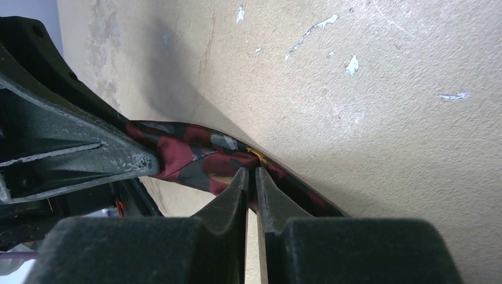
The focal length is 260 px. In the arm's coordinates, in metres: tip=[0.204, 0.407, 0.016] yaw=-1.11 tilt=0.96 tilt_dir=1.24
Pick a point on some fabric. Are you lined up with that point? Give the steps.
Fabric: at (203, 155)
Where the gripper would land if lowered straight down: (262, 169)
Offset right in the picture ≈ -0.022 m
Offset up in the picture ≈ 0.010 m
Picture right, in the arm's axes = (cos(yaw), sin(yaw)) = (cos(-1.11), sin(-1.11)) = (0.445, -0.896)
Picture up, in the arm's axes = (-sin(yaw), cos(yaw)) = (0.896, 0.445)
Move = offset right * picture right + offset up * picture up = -0.022 * (0.445, -0.896) + 0.010 * (0.896, 0.445) = (-0.001, 0.024) m
Target = tip + move = (0.204, 0.407) + (-0.001, 0.024) = (0.203, 0.431) m
Length of the move = sqrt((-0.001)^2 + 0.024^2) = 0.024 m
Lined up (within 0.02 m)? 0.024 >= 0.02, so no
